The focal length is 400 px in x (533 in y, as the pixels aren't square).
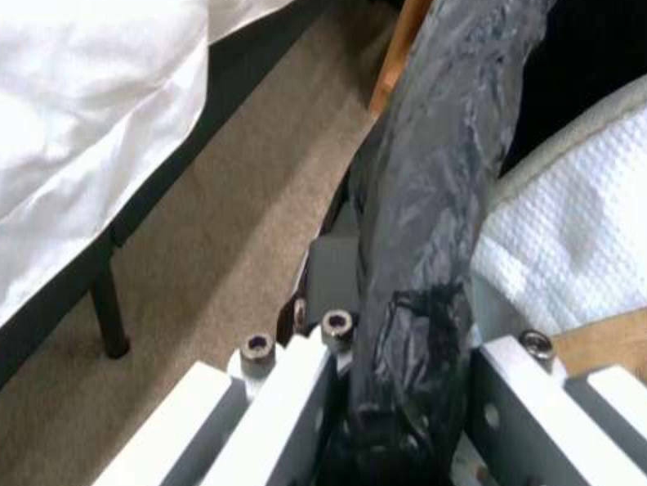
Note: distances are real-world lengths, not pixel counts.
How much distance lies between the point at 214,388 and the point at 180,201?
0.603 meters

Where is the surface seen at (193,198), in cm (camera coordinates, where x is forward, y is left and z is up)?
(64.9, 21.0, 5.4)

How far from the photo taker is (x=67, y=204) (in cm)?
18.0

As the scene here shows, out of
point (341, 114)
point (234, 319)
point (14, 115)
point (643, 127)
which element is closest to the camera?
point (14, 115)

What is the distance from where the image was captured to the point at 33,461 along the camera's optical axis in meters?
0.443

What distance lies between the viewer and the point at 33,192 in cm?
16.0

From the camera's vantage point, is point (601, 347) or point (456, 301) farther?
point (601, 347)

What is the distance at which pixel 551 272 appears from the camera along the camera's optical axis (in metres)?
0.182

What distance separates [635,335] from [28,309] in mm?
358

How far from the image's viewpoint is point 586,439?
0.063 meters

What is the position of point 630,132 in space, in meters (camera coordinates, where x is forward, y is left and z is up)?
(0.158, -0.124, 0.033)

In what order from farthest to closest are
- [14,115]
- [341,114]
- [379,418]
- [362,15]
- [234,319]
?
1. [362,15]
2. [341,114]
3. [234,319]
4. [14,115]
5. [379,418]

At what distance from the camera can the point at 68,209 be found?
181 millimetres

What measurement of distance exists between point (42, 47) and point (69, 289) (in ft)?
0.776

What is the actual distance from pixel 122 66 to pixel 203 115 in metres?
0.255

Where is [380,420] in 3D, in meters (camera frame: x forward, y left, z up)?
(0.071, -0.010, -0.023)

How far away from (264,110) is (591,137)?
2.239ft

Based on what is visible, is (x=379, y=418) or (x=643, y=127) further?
(x=643, y=127)

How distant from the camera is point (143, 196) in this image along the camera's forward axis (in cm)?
37.2

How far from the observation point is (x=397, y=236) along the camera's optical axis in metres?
0.073

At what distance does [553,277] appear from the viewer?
0.597 ft

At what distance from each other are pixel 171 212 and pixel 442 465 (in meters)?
0.615
